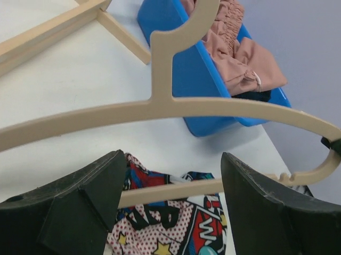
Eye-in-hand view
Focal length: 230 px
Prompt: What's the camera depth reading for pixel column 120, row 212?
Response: ~261 mm

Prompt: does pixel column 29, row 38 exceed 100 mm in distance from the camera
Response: yes

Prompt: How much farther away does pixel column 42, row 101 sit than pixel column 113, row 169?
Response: ~185 mm

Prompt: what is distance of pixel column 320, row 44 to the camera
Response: ~619 mm

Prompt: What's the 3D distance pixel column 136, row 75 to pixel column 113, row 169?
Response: ~350 mm

